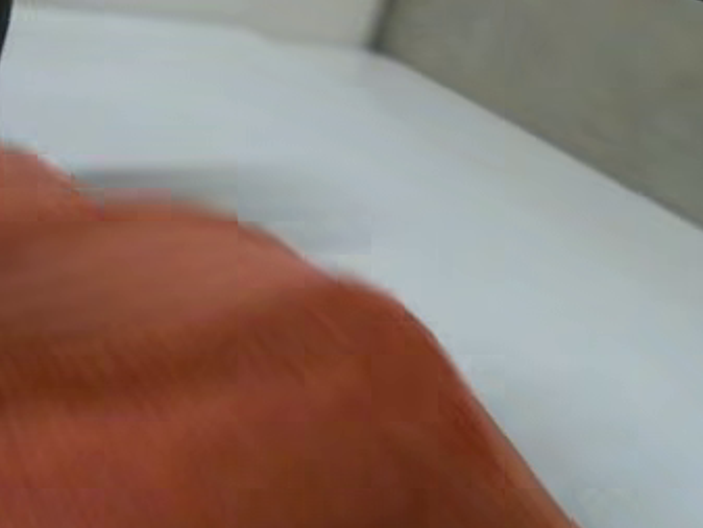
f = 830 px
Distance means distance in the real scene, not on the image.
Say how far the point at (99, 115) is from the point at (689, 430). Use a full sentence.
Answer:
The distance of the point at (99, 115) from the point at (689, 430) is about 35.4 centimeters.
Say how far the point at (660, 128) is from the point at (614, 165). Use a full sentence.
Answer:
The distance of the point at (660, 128) from the point at (614, 165) is about 5.3 centimeters.
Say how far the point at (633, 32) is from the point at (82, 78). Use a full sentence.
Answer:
The distance of the point at (633, 32) from the point at (82, 78) is about 44.9 centimeters.
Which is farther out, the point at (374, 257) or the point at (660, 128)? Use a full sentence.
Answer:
When the point at (374, 257) and the point at (660, 128) are compared by camera distance, the farther is the point at (660, 128).
